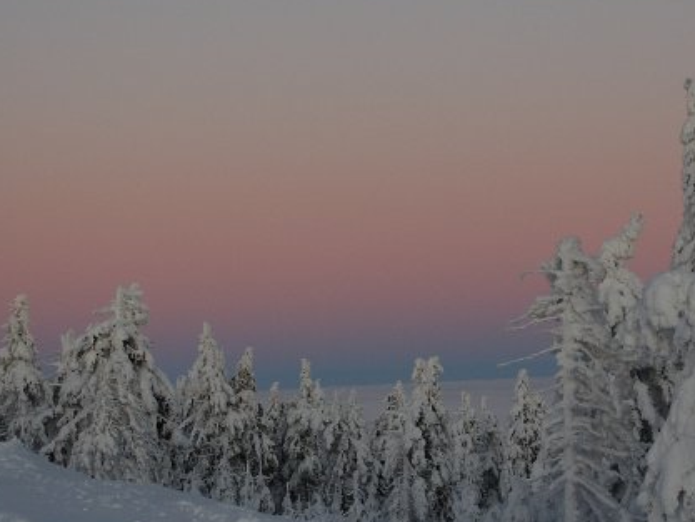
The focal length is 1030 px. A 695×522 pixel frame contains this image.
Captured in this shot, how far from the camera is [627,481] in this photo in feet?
104

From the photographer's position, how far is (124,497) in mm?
14705

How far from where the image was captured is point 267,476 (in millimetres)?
71903

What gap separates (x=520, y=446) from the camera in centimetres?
6932

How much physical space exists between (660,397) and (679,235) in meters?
5.31

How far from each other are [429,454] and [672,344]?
52.0 meters

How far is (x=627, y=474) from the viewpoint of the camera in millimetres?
31423

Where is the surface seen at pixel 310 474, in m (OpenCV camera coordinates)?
(-2.55, 15.87, 79.85)

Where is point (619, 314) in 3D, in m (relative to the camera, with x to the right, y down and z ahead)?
(8.39, 1.64, 31.45)

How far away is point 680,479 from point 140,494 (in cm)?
988

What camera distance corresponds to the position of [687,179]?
87.3 feet

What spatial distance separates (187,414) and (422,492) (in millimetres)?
16411

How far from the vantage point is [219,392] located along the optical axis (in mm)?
61912

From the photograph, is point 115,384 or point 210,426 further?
point 210,426

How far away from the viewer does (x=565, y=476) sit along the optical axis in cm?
2838

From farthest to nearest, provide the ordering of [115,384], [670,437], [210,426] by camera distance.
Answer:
[210,426]
[115,384]
[670,437]

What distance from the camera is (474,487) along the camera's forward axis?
68.5m

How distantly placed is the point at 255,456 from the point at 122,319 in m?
24.4

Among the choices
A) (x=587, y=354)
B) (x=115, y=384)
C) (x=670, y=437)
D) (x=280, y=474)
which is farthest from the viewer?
(x=280, y=474)

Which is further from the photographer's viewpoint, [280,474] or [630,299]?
[280,474]

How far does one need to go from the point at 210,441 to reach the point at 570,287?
3707cm

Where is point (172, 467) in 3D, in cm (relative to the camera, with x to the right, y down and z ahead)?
(-1017, 1209, 6371)

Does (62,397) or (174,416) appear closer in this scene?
(62,397)
